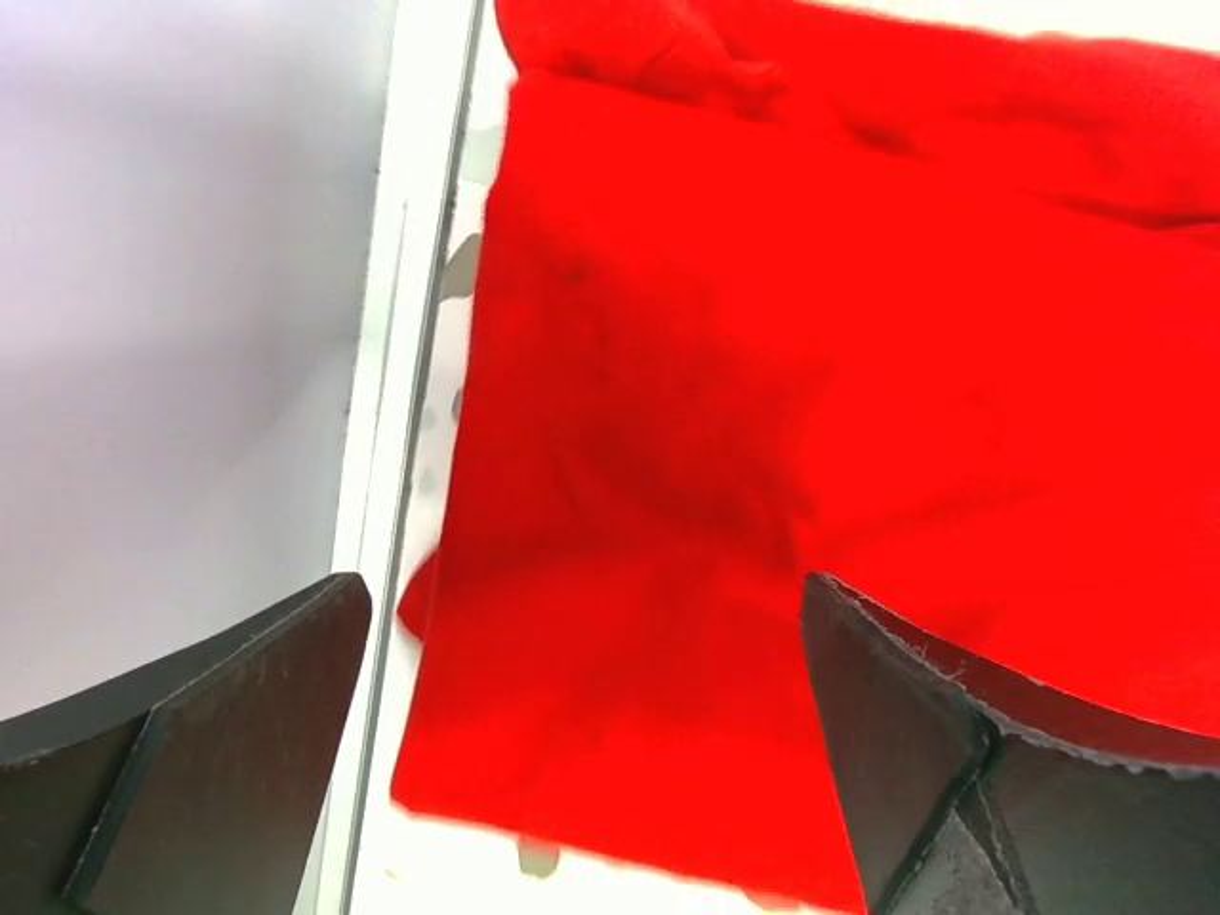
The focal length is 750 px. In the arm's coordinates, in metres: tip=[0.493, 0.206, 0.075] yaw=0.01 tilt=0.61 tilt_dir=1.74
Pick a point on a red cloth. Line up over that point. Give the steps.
Red cloth: pixel (849, 294)
Going straight down, the gripper lands at: (610, 507)
Gap right in the image ~ 0.059 m
Gap up in the image ~ 0.056 m
Image right, in the arm's axes = (cos(yaw), sin(yaw)) = (cos(0.01), sin(0.01)) = (1.000, 0.010)
Image up, in the arm's axes = (-sin(yaw), cos(yaw)) = (-0.010, 1.000)
Move = gap right * image right + gap up * image up = 0.059 * (1.000, 0.010) + 0.056 * (-0.010, 1.000) = (0.058, 0.057) m
New position = tip + move = (0.493, 0.206) + (0.058, 0.057) = (0.551, 0.263) m
Distance to move = sqrt(0.058**2 + 0.057**2) = 0.081 m
Lined up before the move (within 0.02 m)? 0.081 >= 0.02, so no
